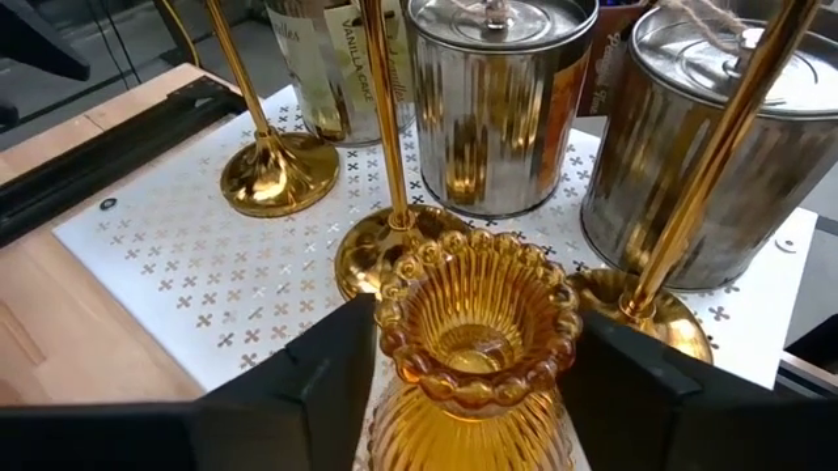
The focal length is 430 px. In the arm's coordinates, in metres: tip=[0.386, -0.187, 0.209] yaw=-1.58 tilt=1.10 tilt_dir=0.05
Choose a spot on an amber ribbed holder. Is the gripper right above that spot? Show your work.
Amber ribbed holder: at (478, 321)
Where the gripper would land: (470, 307)
Offset right in the image: about 0.001 m
Offset up in the image: about -0.008 m
Image right, in the arm's axes = (cos(yaw), sin(yaw)) = (cos(-1.58), sin(-1.58)) = (-0.009, -1.000)
Image up, in the arm's axes = (-sin(yaw), cos(yaw)) = (1.000, -0.009)
Move = offset right * image right + offset up * image up = 0.001 * (-0.009, -1.000) + (-0.008) * (1.000, -0.009) = (-0.008, -0.001) m
Target = tip + move = (0.386, -0.187) + (-0.008, -0.001) = (0.378, -0.188) m
Length of the move = sqrt((-0.008)^2 + (-0.001)^2) = 0.008 m
Lined up (within 0.02 m)? 0.008 < 0.02, so yes
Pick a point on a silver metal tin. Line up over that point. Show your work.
Silver metal tin: at (499, 72)
Where the gripper would land: (470, 307)
Offset right in the image: about 0.016 m
Offset up in the image: about 0.090 m
Image right, in the arm's axes = (cos(yaw), sin(yaw)) = (cos(-1.58), sin(-1.58)) = (-0.009, -1.000)
Image up, in the arm's axes = (-sin(yaw), cos(yaw)) = (1.000, -0.009)
Move = offset right * image right + offset up * image up = 0.016 * (-0.009, -1.000) + 0.090 * (1.000, -0.009) = (0.090, -0.017) m
Target = tip + move = (0.386, -0.187) + (0.090, -0.017) = (0.476, -0.204) m
Length of the move = sqrt(0.090^2 + (-0.017)^2) = 0.092 m
Lined up already (within 0.02 m)? 0.092 >= 0.02, so no
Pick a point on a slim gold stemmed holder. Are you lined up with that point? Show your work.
Slim gold stemmed holder: at (623, 295)
Where the gripper would land: (470, 307)
Offset right in the image: about 0.053 m
Offset up in the image: about 0.025 m
Image right, in the arm's axes = (cos(yaw), sin(yaw)) = (cos(-1.58), sin(-1.58)) = (-0.009, -1.000)
Image up, in the arm's axes = (-sin(yaw), cos(yaw)) = (1.000, -0.009)
Move = offset right * image right + offset up * image up = 0.053 * (-0.009, -1.000) + 0.025 * (1.000, -0.009) = (0.025, -0.053) m
Target = tip + move = (0.386, -0.187) + (0.025, -0.053) = (0.411, -0.240) m
Length of the move = sqrt(0.025^2 + (-0.053)^2) = 0.059 m
Lined up (within 0.02 m)? 0.059 >= 0.02, so no
